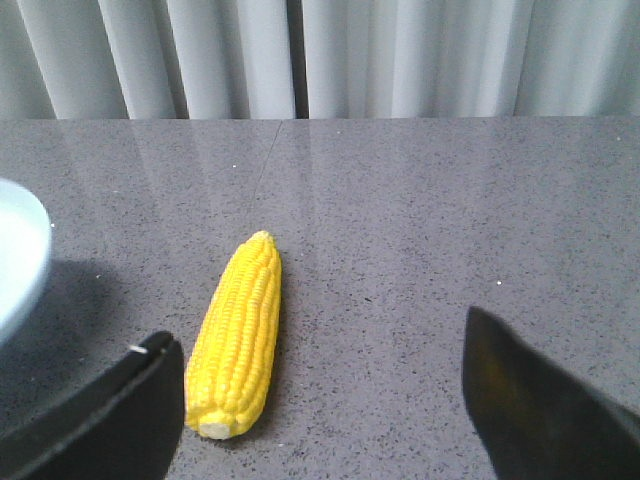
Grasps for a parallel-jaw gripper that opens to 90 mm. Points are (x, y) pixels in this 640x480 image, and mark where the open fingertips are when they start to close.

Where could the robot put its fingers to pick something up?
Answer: [[202, 322], [295, 322]]

